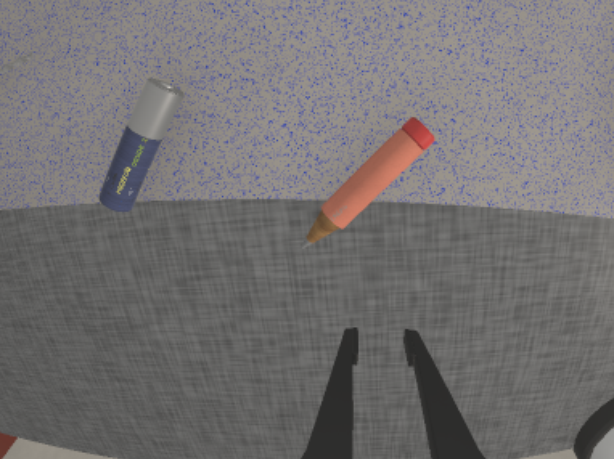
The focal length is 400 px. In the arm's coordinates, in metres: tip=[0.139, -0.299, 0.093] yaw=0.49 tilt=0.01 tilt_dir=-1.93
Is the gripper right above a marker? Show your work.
Marker: at (372, 178)
Spot straight below the gripper: (372, 258)
Gap right in the picture ≈ -0.003 m
Gap up in the picture ≈ 0.047 m
Picture right, in the arm's axes = (cos(yaw), sin(yaw)) = (cos(0.49), sin(0.49)) = (0.882, 0.471)
Picture up, in the arm's axes = (-sin(yaw), cos(yaw)) = (-0.471, 0.882)
Move = gap right × picture right + gap up × picture up = -0.003 × (0.882, 0.471) + 0.047 × (-0.471, 0.882) = (-0.025, 0.040) m
Target = tip + move = (0.139, -0.299) + (-0.025, 0.040) = (0.114, -0.259) m
Distance to move = √((-0.025)² + 0.040²) = 0.047 m
Lined up (within 0.02 m)? 0.047 ≥ 0.02, so no
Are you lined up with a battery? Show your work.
Battery: at (139, 145)
Spot straight below the gripper: (372, 258)
Gap right in the picture ≈ -0.118 m
Gap up in the picture ≈ 0.064 m
Picture right, in the arm's axes = (cos(yaw), sin(yaw)) = (cos(0.49), sin(0.49)) = (0.882, 0.471)
Picture up, in the arm's axes = (-sin(yaw), cos(yaw)) = (-0.471, 0.882)
Move = gap right × picture right + gap up × picture up = -0.118 × (0.882, 0.471) + 0.064 × (-0.471, 0.882) = (-0.134, 0.001) m
Target = tip + move = (0.139, -0.299) + (-0.134, 0.001) = (0.005, -0.298) m
Distance to move = √((-0.134)² + 0.001²) = 0.134 m
Lined up (within 0.02 m)? 0.134 ≥ 0.02, so no
